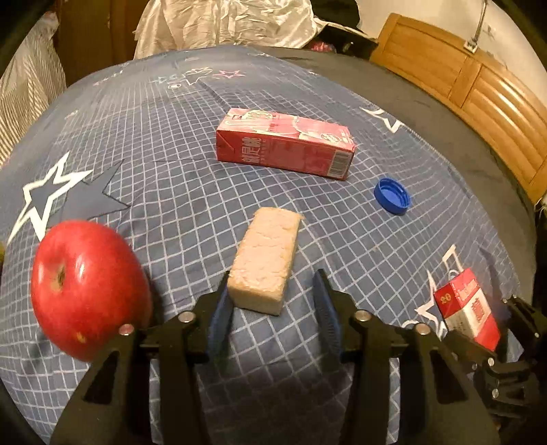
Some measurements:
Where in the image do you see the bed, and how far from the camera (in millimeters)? 144,161, 177 millimetres
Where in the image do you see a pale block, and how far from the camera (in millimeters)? 265,260, 101 millimetres
